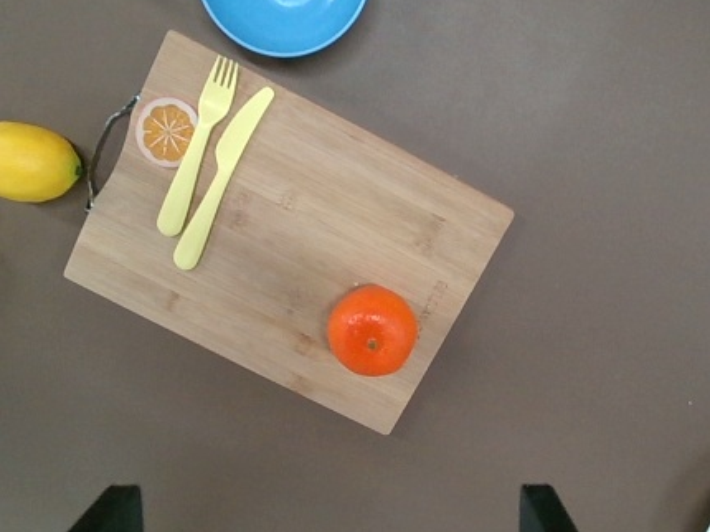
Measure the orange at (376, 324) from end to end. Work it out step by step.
Physical size: about 7.2 cm
Opposite edges: (347, 368), (396, 295)
Size in the image = sqrt((396 - 347)^2 + (368 - 295)^2) = 88 px
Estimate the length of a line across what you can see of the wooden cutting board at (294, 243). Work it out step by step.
Physical size: about 32.2 cm
Opposite edges: (121, 153), (451, 325)
Size in the image = sqrt((451 - 121)^2 + (325 - 153)^2) = 372 px
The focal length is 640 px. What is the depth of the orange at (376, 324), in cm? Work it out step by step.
Distance from the camera = focal length * physical size / size in the image = 640 * 7.2 / 88 = 52.4 cm
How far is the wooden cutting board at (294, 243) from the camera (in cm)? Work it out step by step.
Distance from the camera = focal length * physical size / size in the image = 640 * 32.2 / 372 = 55.4 cm
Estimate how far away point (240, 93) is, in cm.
53.2
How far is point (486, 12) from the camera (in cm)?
53.3
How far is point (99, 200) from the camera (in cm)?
55.1
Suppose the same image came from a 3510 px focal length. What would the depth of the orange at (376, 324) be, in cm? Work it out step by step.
Distance from the camera = focal length * physical size / size in the image = 3510 * 7.2 / 88 = 287.2 cm
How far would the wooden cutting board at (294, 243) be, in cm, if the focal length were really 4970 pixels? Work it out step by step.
Distance from the camera = focal length * physical size / size in the image = 4970 * 32.2 / 372 = 430.2 cm
